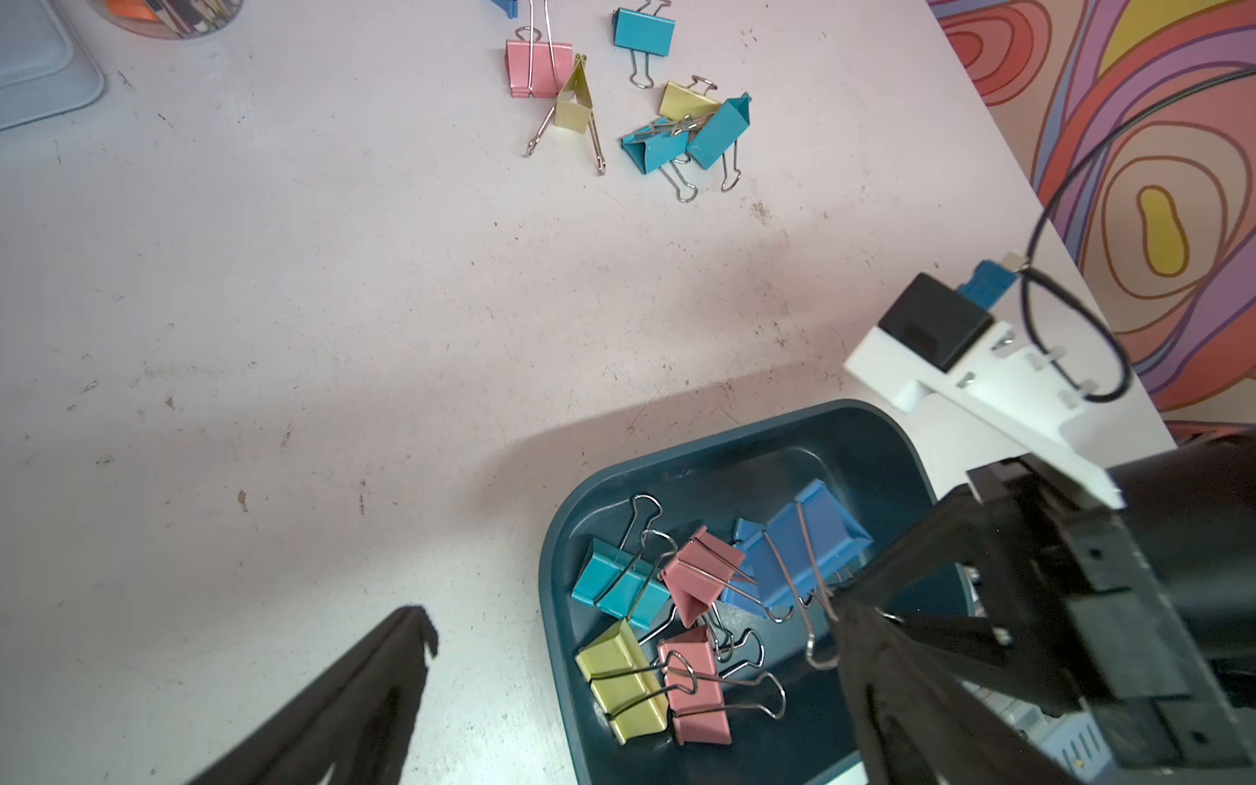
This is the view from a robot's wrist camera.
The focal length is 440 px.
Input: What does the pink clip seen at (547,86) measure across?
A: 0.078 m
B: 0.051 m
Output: B
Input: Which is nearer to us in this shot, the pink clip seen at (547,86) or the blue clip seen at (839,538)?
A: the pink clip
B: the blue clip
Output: B
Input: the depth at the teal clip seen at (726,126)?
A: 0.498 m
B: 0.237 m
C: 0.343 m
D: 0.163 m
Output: C
